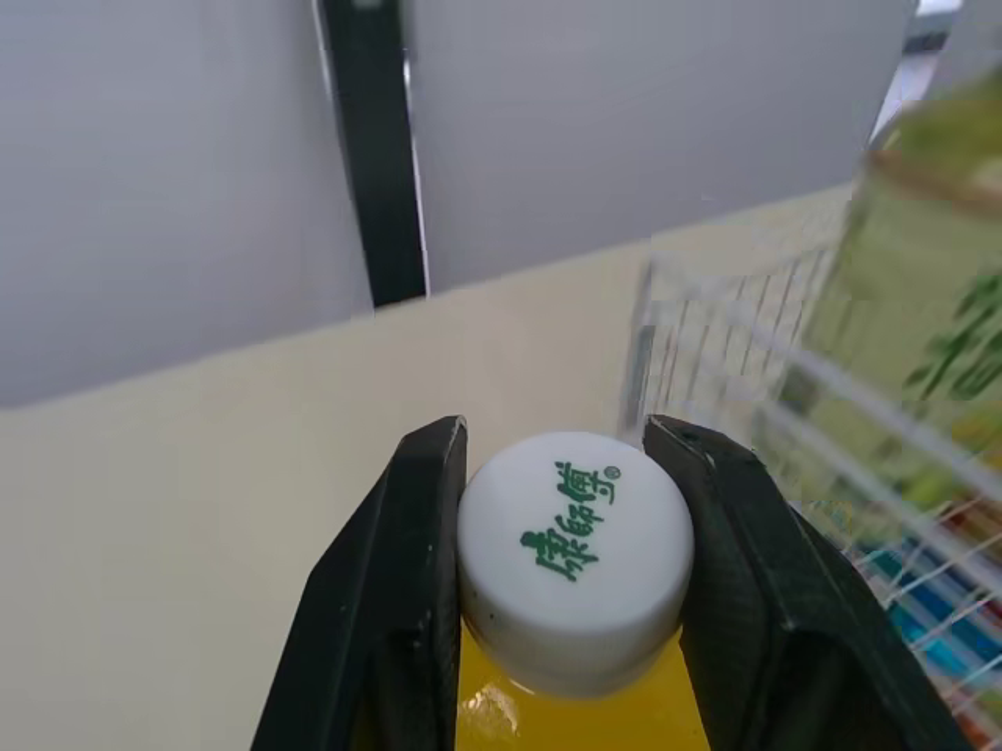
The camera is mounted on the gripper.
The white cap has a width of 3 cm.
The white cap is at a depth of 8 cm.
